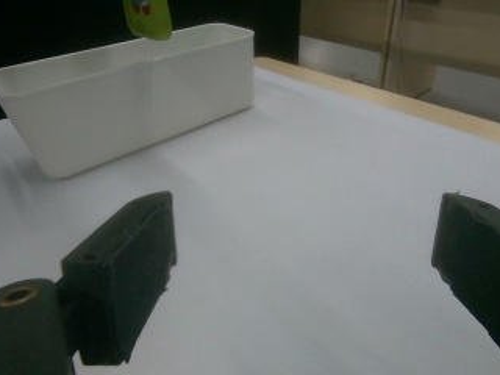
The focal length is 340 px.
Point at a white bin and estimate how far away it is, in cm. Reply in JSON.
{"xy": [94, 103], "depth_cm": 32.6}
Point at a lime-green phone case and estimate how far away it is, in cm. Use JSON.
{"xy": [152, 16], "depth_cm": 29.5}
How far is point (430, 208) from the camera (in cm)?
28.9
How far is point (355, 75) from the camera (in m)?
2.446
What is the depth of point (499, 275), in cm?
7.7
